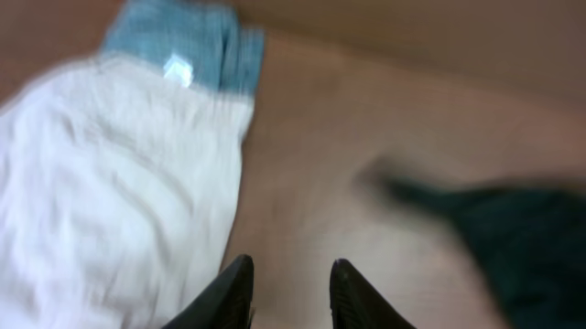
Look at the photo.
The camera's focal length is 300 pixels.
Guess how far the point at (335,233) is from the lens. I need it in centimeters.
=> About 35.6 cm
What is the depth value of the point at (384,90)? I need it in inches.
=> About 16.4 in
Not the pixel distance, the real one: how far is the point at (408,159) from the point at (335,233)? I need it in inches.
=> About 5.3 in
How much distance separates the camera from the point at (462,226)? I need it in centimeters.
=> About 35.7 cm
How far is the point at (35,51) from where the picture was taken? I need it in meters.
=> About 0.445 m
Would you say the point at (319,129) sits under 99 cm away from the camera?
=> Yep
